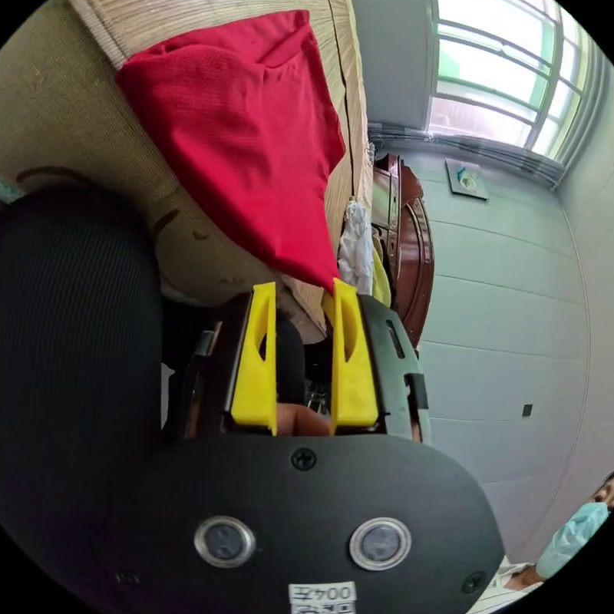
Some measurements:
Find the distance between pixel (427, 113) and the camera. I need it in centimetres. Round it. Approximately 158 centimetres.
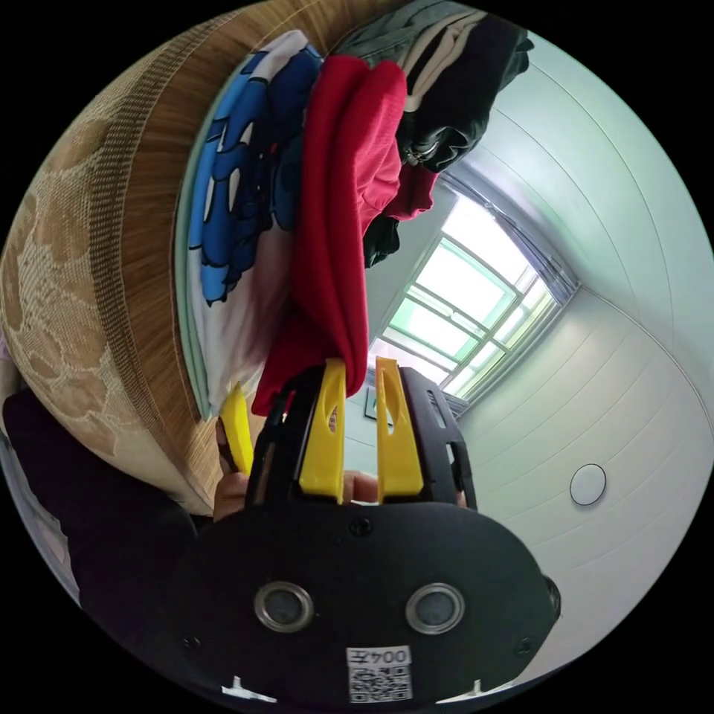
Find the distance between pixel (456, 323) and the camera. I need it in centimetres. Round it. Approximately 273 centimetres.
